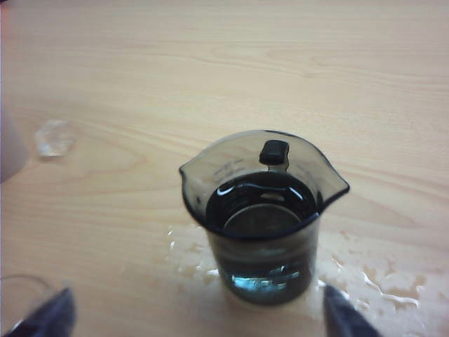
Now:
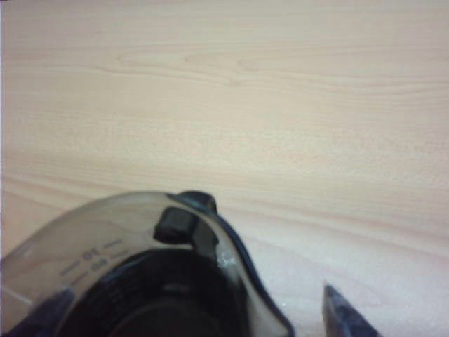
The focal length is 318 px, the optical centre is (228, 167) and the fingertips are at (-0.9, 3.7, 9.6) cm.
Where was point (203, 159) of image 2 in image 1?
[285, 129]
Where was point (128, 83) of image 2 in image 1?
[224, 72]
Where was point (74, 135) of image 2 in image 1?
[185, 108]
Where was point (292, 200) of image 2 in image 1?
[352, 160]
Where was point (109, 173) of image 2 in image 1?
[214, 134]
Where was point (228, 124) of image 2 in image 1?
[303, 106]
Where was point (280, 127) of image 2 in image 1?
[345, 110]
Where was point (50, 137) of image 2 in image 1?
[168, 108]
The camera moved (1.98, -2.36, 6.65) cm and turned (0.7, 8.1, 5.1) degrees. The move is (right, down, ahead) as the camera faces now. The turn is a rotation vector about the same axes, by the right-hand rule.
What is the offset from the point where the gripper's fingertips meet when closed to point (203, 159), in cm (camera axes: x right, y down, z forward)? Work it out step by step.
Match in image 1: (285, 129)
Lens distortion: small
With the camera's turn undone = (285, 129) rotated by (-0.7, -8.1, -5.1) degrees = (236, 131)
Disparity in x = 236 - 203 = 33 px
Pixels from centre = 236 - 228 = 8 px
Depth = (focal length × move right - pixels from centre × move ahead) / disparity = (318 × 1.98 - 8 × 6.65) / 33 = (629.64 - 53.2) / 33 = 576.44 / 33 = 17.5 cm
Right of the camera = (x - centre x) × depth / focal length = (203 - 228) × 17.5 / 318 = -1.4 cm
Down from the camera = (y - centre y) × depth / focal length = (159 - 167) × 17.5 / 318 = -0.4 cm
From the fingertips = (right, down, depth) - fingertips = (-1.4, -0.4, 17.5) - (-0.9, 3.7, 9.6) = (-0.5, -4.1, 7.9) cm
Between the fingers? no
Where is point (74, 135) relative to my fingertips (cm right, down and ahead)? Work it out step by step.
Match in image 1: (185, 108)
Lens distortion: small
With the camera's turn undone = (185, 108) rotated by (-0.7, -8.1, -5.1) degrees = (133, 116)
Disparity in x = 133 - 74 = 59 px
Pixels from centre = 133 - 228 = -95 px
Depth = (focal length × move right - pixels from centre × move ahead) / disparity = (318 × 1.98 - (-95) × 6.65) / 59 = (629.64 - (-631.75)) / 59 = 1261.39 / 59 = 21.4 cm
Right of the camera = (x - centre x) × depth / focal length = (74 - 228) × 21.4 / 318 = -10.4 cm
Down from the camera = (y - centre y) × depth / focal length = (135 - 167) × 21.4 / 318 = -2.2 cm
From the fingertips = (right, down, depth) - fingertips = (-10.4, -2.2, 21.4) - (-0.9, 3.7, 9.6) = (-9.5, -5.9, 11.8) cm
Between the fingers? no
